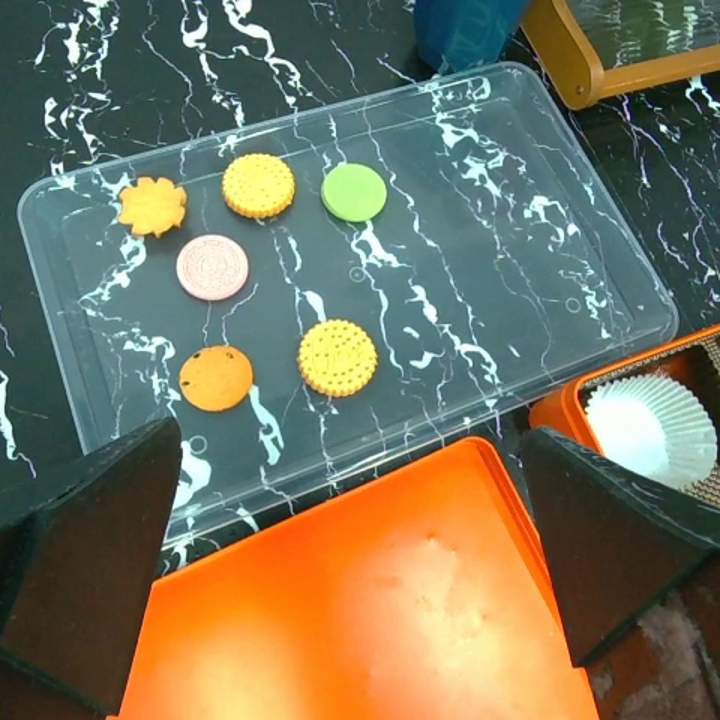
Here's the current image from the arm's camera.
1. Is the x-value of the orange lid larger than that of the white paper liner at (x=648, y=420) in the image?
no
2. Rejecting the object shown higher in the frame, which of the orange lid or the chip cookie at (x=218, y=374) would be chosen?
the orange lid
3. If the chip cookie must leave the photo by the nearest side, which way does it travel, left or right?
left
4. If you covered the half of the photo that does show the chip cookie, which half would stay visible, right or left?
right
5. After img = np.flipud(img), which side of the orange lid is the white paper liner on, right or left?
right
